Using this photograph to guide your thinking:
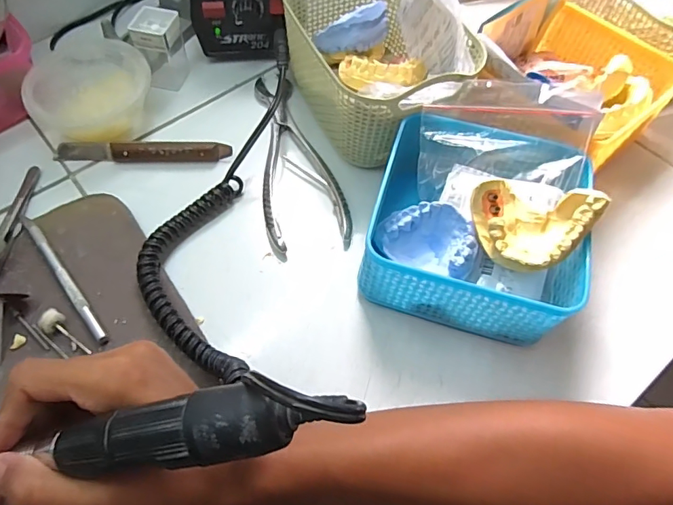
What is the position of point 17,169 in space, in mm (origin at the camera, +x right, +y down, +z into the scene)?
(-269, -70, 374)

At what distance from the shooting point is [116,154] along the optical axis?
1.262 ft

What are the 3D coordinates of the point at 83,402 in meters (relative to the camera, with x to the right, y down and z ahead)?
(-0.115, 0.068, 0.204)

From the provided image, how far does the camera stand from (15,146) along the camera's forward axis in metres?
0.388

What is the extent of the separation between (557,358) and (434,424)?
12.1 centimetres

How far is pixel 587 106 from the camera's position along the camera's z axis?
32.7 cm

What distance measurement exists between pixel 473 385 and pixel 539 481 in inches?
3.38

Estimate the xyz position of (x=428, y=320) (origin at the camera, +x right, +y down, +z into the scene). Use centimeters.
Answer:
(6.2, 4.6, 33.2)

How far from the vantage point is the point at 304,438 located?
24.2 cm

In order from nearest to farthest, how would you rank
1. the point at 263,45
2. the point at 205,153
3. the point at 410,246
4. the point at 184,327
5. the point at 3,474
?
1. the point at 3,474
2. the point at 184,327
3. the point at 410,246
4. the point at 205,153
5. the point at 263,45

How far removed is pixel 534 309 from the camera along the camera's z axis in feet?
0.942

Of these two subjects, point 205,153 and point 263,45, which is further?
point 263,45

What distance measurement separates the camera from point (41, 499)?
18.4 centimetres

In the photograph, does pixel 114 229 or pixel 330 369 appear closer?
pixel 330 369

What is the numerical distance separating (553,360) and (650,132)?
0.251 metres

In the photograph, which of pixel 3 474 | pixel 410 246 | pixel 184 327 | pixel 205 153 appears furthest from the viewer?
pixel 205 153

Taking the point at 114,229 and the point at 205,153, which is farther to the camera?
the point at 205,153

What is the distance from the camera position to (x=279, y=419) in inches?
6.87

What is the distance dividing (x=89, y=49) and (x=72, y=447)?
37.1cm

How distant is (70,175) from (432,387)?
332 millimetres

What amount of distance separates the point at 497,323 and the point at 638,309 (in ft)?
0.417

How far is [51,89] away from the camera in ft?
1.263

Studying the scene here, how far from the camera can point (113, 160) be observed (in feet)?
1.283
